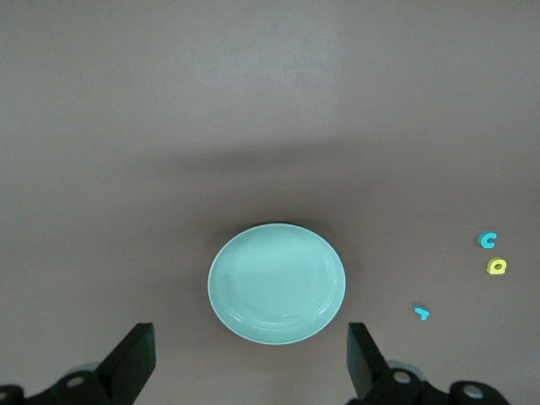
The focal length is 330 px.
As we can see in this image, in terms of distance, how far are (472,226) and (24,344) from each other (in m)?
0.71

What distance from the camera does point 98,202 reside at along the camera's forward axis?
0.45 meters

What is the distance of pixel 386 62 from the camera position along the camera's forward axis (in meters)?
0.41

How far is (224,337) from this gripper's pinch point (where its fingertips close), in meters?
0.39

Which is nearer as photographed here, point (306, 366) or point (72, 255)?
point (72, 255)

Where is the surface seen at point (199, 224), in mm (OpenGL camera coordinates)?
(-104, -25, -464)

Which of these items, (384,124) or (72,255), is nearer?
(384,124)

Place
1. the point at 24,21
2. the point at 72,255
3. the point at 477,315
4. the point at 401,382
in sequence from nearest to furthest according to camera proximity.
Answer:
the point at 401,382
the point at 24,21
the point at 72,255
the point at 477,315

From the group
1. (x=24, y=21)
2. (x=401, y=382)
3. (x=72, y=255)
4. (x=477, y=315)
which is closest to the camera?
(x=401, y=382)

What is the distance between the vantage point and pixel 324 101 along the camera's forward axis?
1.373 feet

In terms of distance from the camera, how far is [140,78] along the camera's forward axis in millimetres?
405

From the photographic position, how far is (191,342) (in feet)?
1.72

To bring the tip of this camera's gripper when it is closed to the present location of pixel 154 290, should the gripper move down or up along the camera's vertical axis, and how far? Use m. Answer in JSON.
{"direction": "down", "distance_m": 0.066}

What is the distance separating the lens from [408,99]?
42.0cm

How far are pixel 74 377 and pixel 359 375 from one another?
10.3 cm

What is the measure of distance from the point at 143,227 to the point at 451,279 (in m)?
0.47

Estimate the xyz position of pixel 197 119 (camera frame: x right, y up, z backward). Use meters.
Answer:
(-0.097, 0.112, -0.421)

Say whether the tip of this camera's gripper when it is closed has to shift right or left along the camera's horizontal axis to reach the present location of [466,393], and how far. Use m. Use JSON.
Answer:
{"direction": "right", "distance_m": 0.067}

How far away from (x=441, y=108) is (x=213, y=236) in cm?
35.3

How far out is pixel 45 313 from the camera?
1.646 feet

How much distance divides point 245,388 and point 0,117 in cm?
54.0

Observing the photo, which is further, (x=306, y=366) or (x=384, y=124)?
(x=306, y=366)

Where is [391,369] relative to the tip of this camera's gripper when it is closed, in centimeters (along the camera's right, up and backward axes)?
(5.1, 0.6, 5.2)

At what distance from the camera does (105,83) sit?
0.41m

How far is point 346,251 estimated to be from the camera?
0.48 m

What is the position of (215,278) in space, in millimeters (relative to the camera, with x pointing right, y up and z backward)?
(-82, -103, -471)

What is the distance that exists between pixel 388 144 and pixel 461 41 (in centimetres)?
14.9
